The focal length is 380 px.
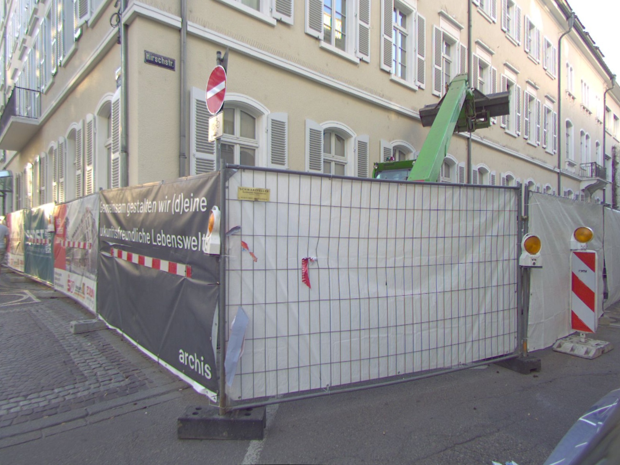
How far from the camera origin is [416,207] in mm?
3757

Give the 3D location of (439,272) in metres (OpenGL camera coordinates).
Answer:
(1.29, -0.39, -3.96)

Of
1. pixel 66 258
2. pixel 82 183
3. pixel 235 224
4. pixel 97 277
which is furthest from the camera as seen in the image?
pixel 82 183

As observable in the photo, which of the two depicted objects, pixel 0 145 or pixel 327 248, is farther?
pixel 0 145

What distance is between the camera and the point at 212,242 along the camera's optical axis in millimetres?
2837

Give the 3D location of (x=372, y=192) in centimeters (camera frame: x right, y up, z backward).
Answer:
(57, 35, -352)

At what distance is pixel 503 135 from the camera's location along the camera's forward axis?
16.7m

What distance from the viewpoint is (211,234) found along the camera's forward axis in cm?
287

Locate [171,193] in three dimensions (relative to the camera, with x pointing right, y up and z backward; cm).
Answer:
(-133, 36, -359)

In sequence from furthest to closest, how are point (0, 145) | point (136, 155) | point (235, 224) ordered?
point (0, 145) > point (136, 155) > point (235, 224)

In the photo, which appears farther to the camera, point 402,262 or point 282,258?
point 402,262

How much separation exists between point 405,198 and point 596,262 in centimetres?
416

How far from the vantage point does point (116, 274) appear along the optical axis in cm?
483

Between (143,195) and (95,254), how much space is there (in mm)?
2245

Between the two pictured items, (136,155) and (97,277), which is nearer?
(97,277)

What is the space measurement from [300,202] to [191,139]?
422 cm

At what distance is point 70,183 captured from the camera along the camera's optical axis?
31.8 feet

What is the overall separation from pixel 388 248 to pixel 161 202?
2260mm

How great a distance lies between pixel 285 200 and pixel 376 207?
0.90m

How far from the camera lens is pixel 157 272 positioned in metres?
3.86

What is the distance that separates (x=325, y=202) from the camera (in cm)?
332

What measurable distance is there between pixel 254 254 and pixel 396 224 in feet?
4.67

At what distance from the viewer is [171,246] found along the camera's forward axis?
357 cm
